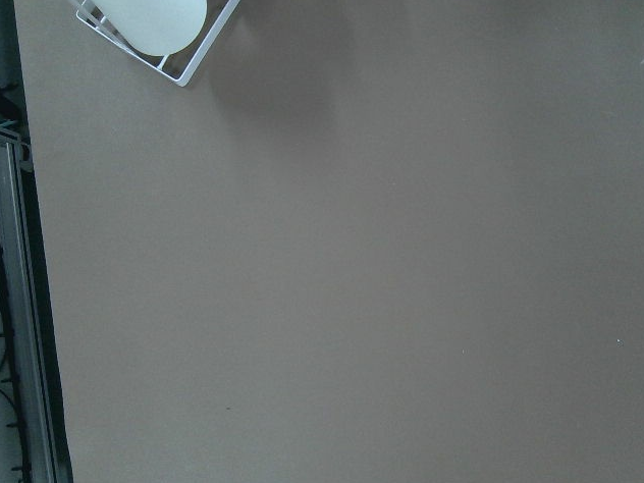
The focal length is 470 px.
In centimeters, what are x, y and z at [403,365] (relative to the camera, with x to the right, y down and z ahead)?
(7.3, 11.2, 42.8)

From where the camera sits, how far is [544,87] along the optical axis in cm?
42.7

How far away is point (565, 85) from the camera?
0.425 meters

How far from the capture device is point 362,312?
1.422ft

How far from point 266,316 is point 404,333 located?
0.128 metres

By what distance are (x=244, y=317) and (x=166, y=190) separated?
14.4cm

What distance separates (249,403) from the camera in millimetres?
440

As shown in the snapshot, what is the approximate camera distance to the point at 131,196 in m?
0.461

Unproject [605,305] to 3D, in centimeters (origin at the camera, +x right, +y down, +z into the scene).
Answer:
(24.8, 5.6, 41.2)

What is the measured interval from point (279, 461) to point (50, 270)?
0.288 metres

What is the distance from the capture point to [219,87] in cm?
45.7

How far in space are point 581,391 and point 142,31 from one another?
46.5 cm

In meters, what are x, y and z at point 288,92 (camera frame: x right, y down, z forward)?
(-0.031, -0.142, 0.450)

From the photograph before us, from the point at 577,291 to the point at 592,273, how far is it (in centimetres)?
2.1

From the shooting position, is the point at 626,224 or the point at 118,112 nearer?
the point at 626,224

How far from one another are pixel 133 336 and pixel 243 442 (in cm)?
14.4

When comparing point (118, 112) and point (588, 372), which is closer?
point (588, 372)

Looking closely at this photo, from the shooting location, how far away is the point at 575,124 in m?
0.422

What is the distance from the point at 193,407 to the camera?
44.5cm

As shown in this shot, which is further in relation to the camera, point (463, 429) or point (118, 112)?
point (118, 112)

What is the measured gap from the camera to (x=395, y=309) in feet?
1.413
